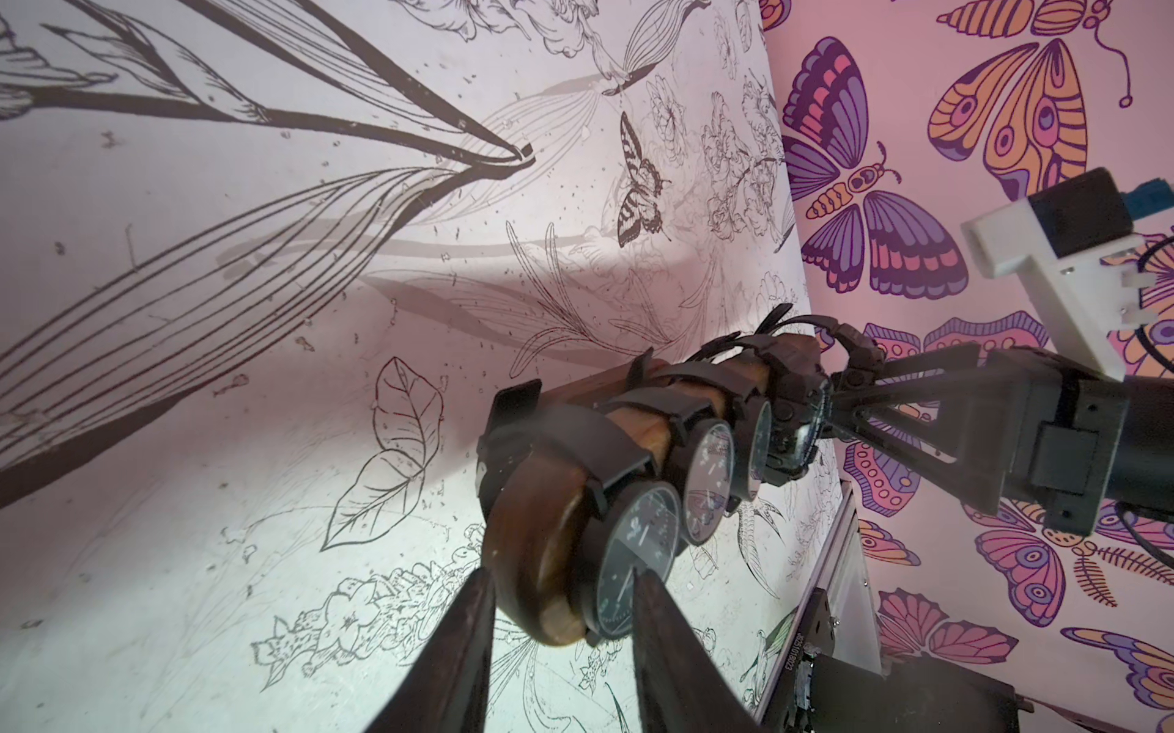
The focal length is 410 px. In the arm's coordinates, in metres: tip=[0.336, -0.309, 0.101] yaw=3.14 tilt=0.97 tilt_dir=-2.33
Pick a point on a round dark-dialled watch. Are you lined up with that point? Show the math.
Round dark-dialled watch: at (630, 543)
Going straight down, the gripper lands at: (562, 590)
Gap right in the picture ≈ 0.016 m
Gap up in the picture ≈ 0.008 m
Picture right, in the arm's axes = (cos(yaw), sin(yaw)) = (cos(3.14), sin(3.14)) = (-1.000, 0.002)
Picture up, in the arm's axes = (-sin(yaw), cos(yaw)) = (-0.002, -1.000)
Move = gap right · picture right + gap up · picture up = 0.016 · (-1.000, 0.002) + 0.008 · (-0.002, -1.000) = (-0.016, -0.008) m
New position = tip + move = (0.336, -0.309) + (-0.016, -0.008) = (0.320, -0.317) m
Length of the move = √((-0.016)² + (-0.008)²) = 0.018 m
Lined up (within 0.02 m)? 0.018 < 0.02, so yes
